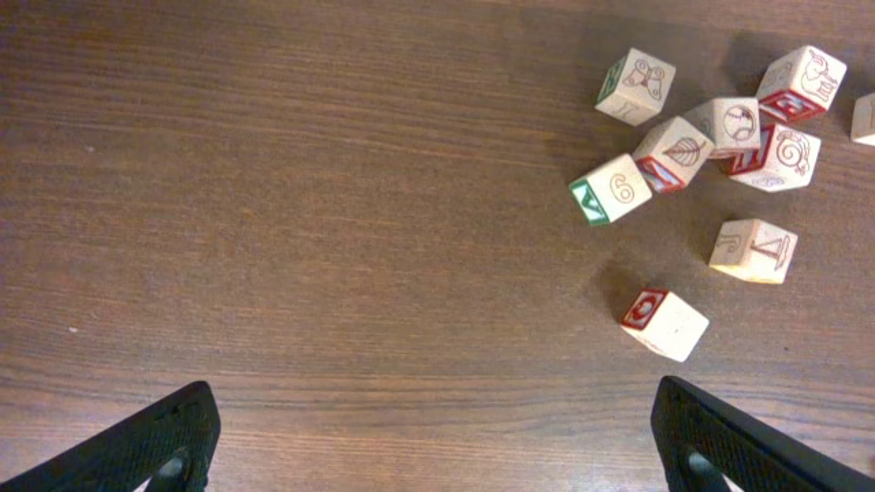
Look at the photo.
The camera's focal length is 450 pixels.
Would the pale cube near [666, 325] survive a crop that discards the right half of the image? no
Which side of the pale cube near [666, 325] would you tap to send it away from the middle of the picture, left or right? left
